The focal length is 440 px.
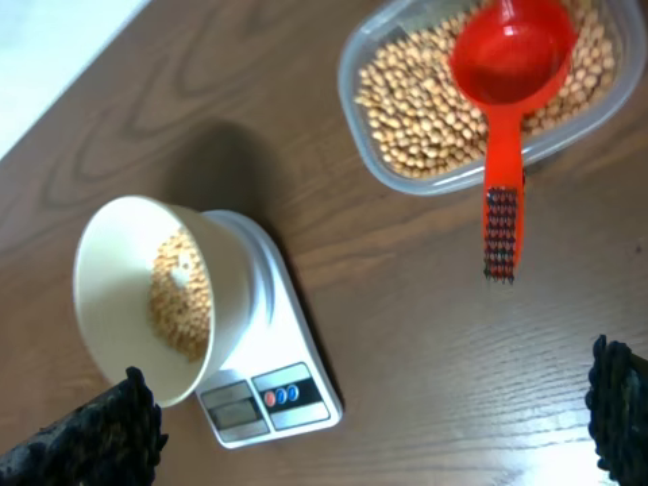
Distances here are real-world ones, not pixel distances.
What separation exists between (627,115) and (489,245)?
5.13 inches

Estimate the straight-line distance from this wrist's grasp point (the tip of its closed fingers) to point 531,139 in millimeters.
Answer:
192

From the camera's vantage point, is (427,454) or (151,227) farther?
(151,227)

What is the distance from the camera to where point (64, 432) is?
75 millimetres

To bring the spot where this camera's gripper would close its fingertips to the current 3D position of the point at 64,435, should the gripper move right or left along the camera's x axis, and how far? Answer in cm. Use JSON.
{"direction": "left", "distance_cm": 4.9}

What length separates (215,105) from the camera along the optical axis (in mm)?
435

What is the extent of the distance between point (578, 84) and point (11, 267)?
761mm

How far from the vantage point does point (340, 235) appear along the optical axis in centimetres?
37.2

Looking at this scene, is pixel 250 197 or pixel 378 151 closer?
pixel 378 151

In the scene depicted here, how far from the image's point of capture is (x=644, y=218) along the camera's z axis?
0.837ft

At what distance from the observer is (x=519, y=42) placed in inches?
9.50

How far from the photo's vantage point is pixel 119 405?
0.088m

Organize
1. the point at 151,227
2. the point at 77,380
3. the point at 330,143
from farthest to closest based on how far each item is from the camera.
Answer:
1. the point at 77,380
2. the point at 151,227
3. the point at 330,143

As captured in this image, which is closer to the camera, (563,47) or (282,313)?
(563,47)

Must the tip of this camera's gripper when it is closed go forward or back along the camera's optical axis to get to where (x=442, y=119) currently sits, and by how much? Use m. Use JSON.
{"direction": "forward", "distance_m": 0.172}

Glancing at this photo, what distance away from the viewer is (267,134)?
405 millimetres

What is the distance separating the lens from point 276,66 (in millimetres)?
394

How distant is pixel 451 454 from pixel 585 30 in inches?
11.94

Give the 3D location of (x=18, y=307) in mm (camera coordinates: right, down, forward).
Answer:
(-449, 94, 677)

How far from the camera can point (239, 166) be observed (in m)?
0.426

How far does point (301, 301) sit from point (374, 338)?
0.077m

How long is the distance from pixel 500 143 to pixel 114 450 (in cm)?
21.4

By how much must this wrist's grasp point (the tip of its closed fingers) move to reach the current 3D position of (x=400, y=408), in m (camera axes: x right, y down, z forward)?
(0.056, 0.101, 0.261)

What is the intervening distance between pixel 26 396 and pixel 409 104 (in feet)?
2.367

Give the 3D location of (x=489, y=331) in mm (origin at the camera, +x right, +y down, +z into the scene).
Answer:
(121, 65, 312)

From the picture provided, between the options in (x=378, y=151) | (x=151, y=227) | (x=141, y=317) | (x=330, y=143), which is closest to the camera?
(x=378, y=151)

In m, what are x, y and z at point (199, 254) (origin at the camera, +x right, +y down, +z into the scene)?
(-0.087, 0.008, 0.314)
